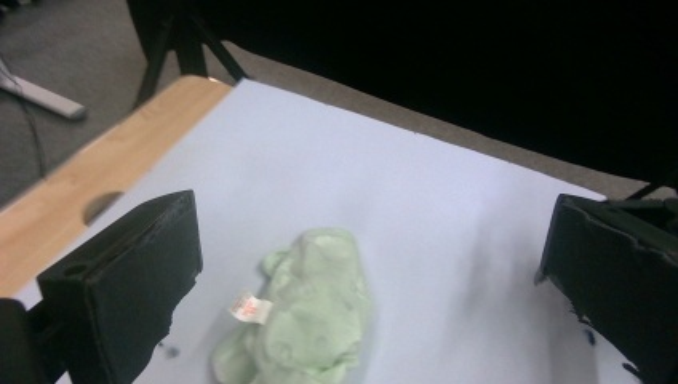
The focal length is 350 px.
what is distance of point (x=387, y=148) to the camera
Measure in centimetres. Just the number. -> 44.0
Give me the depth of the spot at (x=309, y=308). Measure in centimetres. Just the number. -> 23.8
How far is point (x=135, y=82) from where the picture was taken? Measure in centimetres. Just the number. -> 145.1
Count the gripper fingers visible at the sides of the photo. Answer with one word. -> Two
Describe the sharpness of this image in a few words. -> Slightly blurry and soft.
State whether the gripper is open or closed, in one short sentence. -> The gripper is open.
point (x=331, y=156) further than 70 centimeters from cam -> no
